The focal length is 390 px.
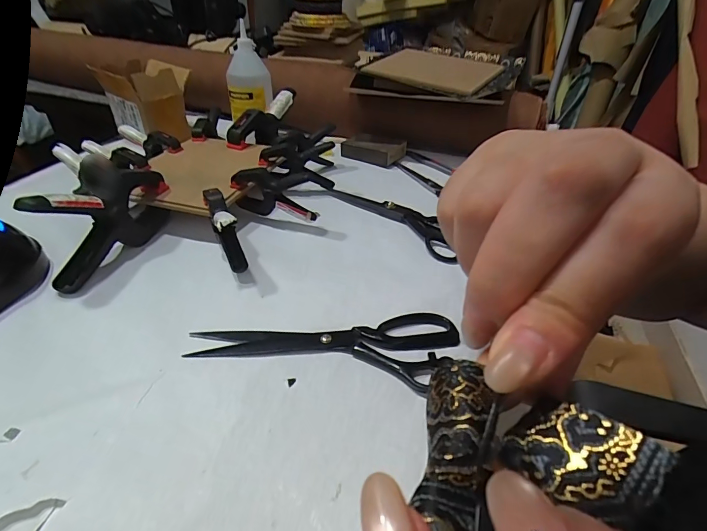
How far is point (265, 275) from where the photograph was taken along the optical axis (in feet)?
1.414

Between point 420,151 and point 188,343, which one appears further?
point 420,151

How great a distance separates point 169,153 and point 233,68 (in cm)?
20.0

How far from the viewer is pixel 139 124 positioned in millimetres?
672

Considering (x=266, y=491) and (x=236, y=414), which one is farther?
(x=236, y=414)

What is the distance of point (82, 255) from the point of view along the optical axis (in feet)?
1.336

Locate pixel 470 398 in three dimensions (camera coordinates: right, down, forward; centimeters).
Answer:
(3.0, 3.4, 9.9)

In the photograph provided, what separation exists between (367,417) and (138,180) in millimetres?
375

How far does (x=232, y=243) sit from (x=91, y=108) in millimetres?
816

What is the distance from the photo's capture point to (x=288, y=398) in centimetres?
31.8

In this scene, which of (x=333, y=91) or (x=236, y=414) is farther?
(x=333, y=91)

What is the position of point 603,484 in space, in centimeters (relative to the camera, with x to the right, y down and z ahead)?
(5.2, 4.6, 8.1)

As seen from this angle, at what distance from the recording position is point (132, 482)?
0.257 metres

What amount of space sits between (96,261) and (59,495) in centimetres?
24.4

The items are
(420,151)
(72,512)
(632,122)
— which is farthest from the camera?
(632,122)

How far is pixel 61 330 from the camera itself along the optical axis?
1.172 feet

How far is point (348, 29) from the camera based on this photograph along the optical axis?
0.847 m

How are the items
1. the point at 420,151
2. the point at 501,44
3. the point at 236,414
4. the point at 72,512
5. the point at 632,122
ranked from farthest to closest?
the point at 501,44 → the point at 632,122 → the point at 420,151 → the point at 236,414 → the point at 72,512

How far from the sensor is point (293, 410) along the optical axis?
309mm

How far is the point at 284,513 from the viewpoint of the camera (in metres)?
0.252

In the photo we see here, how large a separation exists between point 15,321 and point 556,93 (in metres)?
2.057

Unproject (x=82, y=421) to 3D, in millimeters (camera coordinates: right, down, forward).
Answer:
(-201, 116, 289)

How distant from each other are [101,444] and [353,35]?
0.854m
